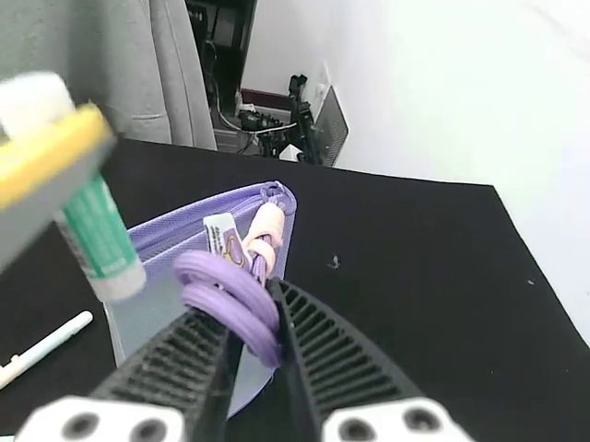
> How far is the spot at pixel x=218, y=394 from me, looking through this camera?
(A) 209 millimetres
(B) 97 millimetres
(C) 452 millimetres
B
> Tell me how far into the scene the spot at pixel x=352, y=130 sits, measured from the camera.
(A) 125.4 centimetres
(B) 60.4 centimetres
A
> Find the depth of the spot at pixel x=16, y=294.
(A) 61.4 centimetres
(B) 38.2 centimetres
B
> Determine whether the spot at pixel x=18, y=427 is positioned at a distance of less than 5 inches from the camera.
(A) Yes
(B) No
B
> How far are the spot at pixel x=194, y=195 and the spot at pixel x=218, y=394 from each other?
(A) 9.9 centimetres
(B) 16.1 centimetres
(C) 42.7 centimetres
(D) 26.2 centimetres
C
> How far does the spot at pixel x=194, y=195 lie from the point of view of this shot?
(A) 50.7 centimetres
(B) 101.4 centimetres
A
